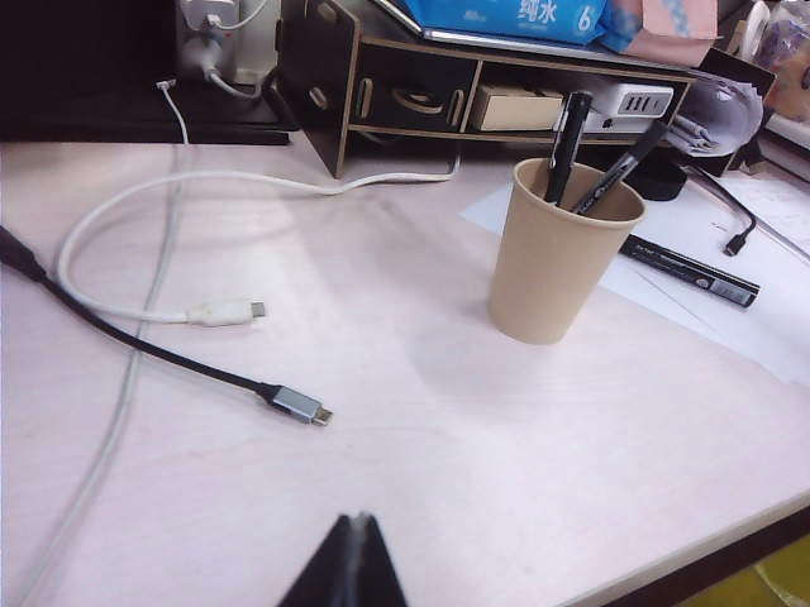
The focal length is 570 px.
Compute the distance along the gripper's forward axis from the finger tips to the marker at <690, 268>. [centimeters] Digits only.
34.6

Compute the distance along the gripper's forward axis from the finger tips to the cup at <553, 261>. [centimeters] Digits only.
21.8

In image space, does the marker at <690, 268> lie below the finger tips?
no

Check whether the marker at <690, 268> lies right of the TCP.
yes

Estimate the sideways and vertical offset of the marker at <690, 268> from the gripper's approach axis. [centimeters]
right: 22.0 and down: 11.4

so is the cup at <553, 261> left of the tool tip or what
no

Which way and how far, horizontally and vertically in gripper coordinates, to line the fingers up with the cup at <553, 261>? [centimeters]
right: 8.1 and down: 5.0

